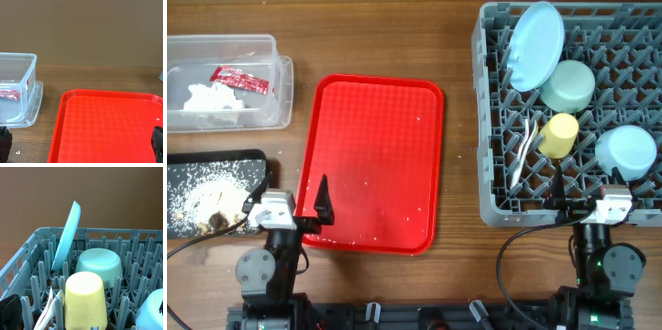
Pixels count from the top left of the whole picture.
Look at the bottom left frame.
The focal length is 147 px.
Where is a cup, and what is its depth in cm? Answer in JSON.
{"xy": [85, 298], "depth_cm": 20.4}
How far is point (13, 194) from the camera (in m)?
0.535
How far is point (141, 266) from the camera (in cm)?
47.3
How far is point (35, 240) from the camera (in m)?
0.443
